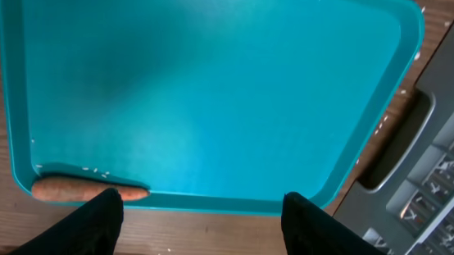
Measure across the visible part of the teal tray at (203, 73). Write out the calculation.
True size: about 41.3 cm
Opposite edges: (3, 87), (397, 87)
Size in pixels = 397 - 3 = 394 px
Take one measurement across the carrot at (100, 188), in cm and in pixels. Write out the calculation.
True size: about 12.3 cm
Opposite edges: (31, 188), (144, 188)
Size in pixels = 144 - 31 = 113 px
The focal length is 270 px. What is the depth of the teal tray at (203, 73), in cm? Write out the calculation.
Distance = focal length * true size / size in pixels = 270 * 41.3 / 394 = 28.3 cm
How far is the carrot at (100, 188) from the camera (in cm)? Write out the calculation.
Distance = focal length * true size / size in pixels = 270 * 12.3 / 113 = 29.4 cm
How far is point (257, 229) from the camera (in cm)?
40.8
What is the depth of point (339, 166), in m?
0.36
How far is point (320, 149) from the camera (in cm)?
35.0
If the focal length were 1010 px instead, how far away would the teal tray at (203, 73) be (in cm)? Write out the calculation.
Distance = focal length * true size / size in pixels = 1010 * 41.3 / 394 = 105.9 cm
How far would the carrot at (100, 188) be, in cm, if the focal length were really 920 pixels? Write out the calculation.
Distance = focal length * true size / size in pixels = 920 * 12.3 / 113 = 100.1 cm
